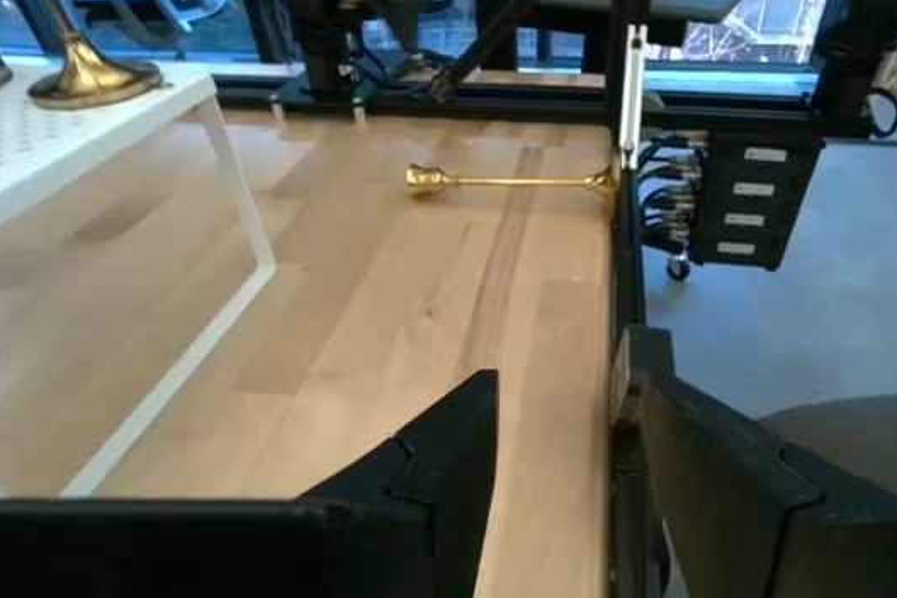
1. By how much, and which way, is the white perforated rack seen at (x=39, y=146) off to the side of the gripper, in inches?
10 inches left.
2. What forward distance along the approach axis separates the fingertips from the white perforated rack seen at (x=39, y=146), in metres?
0.18 metres.
